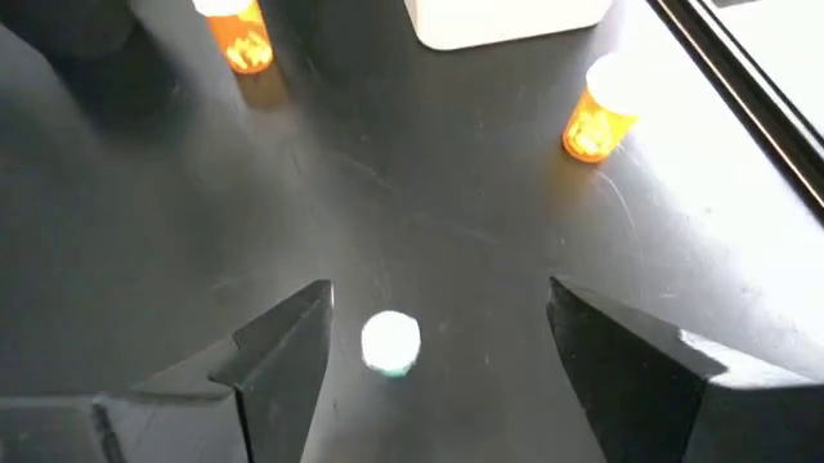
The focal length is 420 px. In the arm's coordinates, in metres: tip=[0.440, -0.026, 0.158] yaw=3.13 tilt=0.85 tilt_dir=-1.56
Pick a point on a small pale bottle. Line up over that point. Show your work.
Small pale bottle: at (390, 344)
Going straight down, the gripper lands at: (433, 387)
Error right in the picture ≈ -0.022 m
Error up in the picture ≈ 0.011 m
Picture right, in the arm's axes = (cos(yaw), sin(yaw)) = (cos(3.13), sin(3.13)) = (-1.000, 0.012)
Picture up, in the arm's axes = (-sin(yaw), cos(yaw)) = (-0.012, -1.000)
Move = error right * picture right + error up * picture up = -0.022 * (-1.000, 0.012) + 0.011 * (-0.012, -1.000) = (0.022, -0.011) m
New position = tip + move = (0.440, -0.026) + (0.022, -0.011) = (0.462, -0.037) m
Distance to move = sqrt(0.022^2 + (-0.011)^2) = 0.025 m
Lined up already (within 0.02 m)? 0.025 >= 0.02, so no
